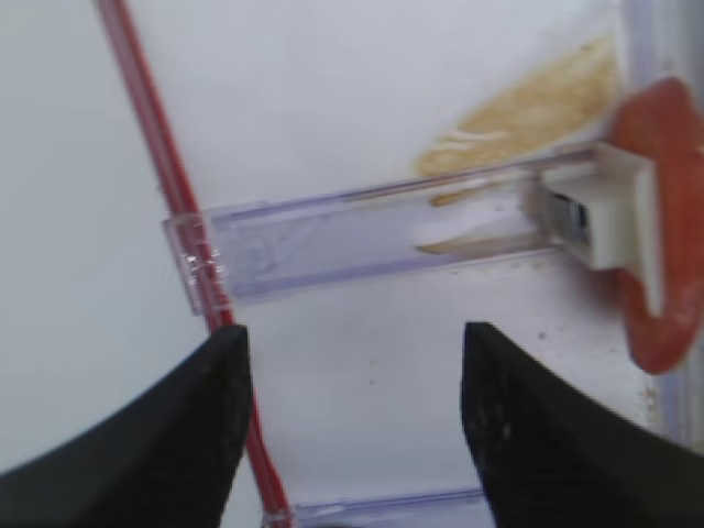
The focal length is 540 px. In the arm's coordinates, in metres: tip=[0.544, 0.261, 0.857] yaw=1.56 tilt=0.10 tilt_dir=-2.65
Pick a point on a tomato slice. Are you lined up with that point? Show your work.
Tomato slice: pixel (658, 127)
Where the gripper would land: (364, 249)
Error right in the picture ≈ 0.079 m
Error up in the picture ≈ 0.048 m
Picture right, in the arm's axes = (cos(yaw), sin(yaw)) = (cos(1.56), sin(1.56)) = (0.011, 1.000)
Picture up, in the arm's axes = (-sin(yaw), cos(yaw)) = (-1.000, 0.011)
Move = error right × picture right + error up × picture up = 0.079 × (0.011, 1.000) + 0.048 × (-1.000, 0.011) = (-0.047, 0.080) m
Goal = tip + move = (0.544, 0.261) + (-0.047, 0.080) = (0.497, 0.341) m
Distance to move = √((-0.047)² + 0.080²) = 0.093 m
Lined up (within 0.02 m)? 0.093 ≥ 0.02, so no
